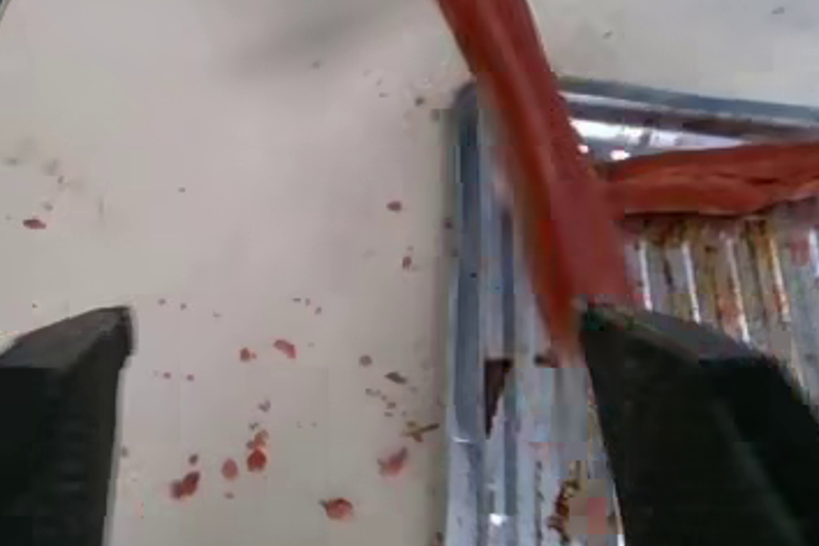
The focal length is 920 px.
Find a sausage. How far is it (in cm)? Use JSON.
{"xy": [748, 176], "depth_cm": 24.5}
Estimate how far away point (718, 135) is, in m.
0.269
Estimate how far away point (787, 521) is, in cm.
6.3
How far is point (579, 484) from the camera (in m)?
0.211
